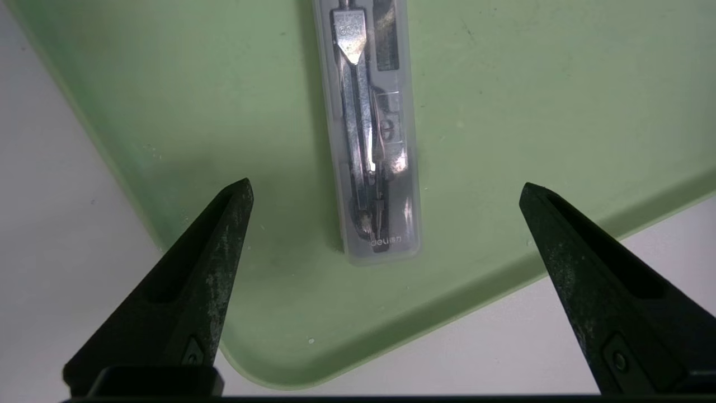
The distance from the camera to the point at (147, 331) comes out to 7 cm.
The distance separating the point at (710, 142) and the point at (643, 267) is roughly 17 cm.
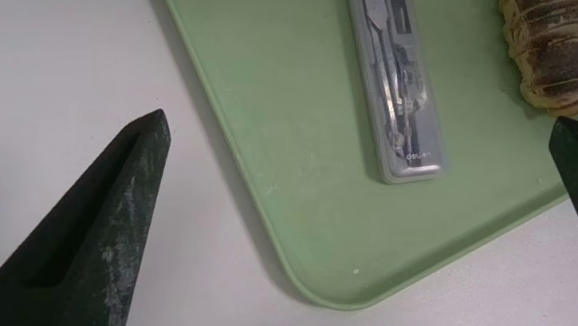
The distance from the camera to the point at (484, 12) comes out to 31 cm.
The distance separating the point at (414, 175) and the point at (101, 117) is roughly 16 cm.
